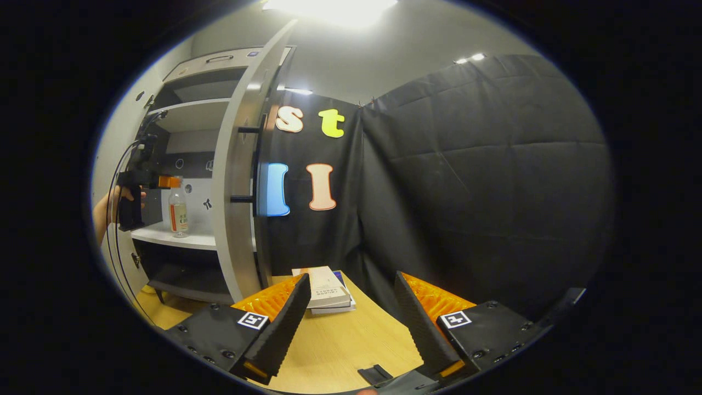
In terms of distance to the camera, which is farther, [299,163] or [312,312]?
[299,163]

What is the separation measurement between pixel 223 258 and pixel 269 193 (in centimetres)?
73.5

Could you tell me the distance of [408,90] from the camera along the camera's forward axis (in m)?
0.865

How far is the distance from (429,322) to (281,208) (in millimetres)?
892

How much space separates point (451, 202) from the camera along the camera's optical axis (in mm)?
697

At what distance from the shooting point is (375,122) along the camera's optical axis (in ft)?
3.745

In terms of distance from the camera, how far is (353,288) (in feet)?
2.636

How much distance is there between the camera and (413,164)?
34.39 inches

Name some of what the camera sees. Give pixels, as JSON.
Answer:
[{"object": "wooden table", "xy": [351, 340]}]

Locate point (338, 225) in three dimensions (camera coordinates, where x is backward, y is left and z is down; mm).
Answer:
(-1157, 82, 184)

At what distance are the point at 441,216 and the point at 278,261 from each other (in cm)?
92.0

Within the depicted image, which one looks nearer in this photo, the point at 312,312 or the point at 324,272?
the point at 312,312

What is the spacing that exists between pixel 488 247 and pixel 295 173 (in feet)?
3.580

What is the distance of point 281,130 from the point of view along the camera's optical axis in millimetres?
953

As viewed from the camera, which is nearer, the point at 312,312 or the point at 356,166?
the point at 312,312

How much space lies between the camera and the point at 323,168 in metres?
1.102

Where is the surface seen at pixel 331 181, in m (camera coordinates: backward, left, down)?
(-1.143, 0.128, -0.147)

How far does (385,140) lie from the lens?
1059 mm
